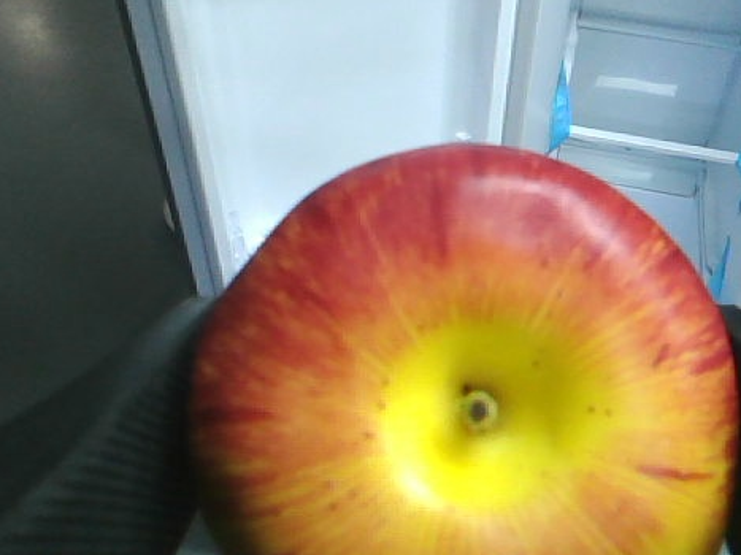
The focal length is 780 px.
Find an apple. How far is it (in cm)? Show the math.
Location: (465, 365)
Edges: (197, 355), (730, 355)
Span in the image = 730 − 197 = 533 px
Physical span ≈ 6.5 cm
Depth = focal length × physical span / span in the image = 780 × 6.5 / 533 = 9.5 cm
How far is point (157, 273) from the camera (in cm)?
172.1
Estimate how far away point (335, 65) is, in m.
0.727
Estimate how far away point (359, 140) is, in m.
0.796
